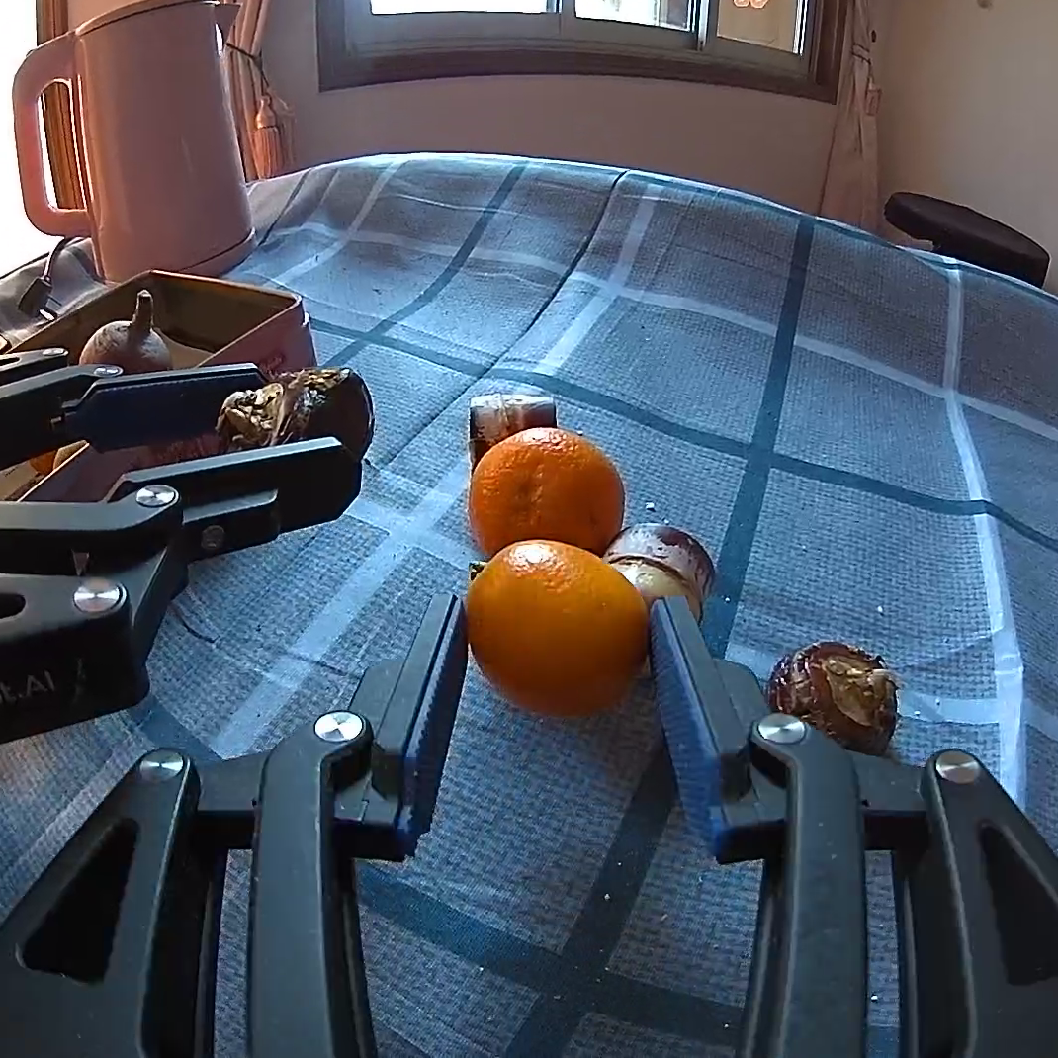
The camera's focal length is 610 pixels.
Not the length, the width: how wide is the big orange at 555,618? (in centimetres)
About 3.8 centimeters.
Is the big orange at 555,618 nearer to the camera than the pink kettle, or the other way round?
The big orange.
What's the straight distance from the big orange at 555,618 over to the pink kettle at 142,69? (in centimetres)
About 45.4 centimeters.
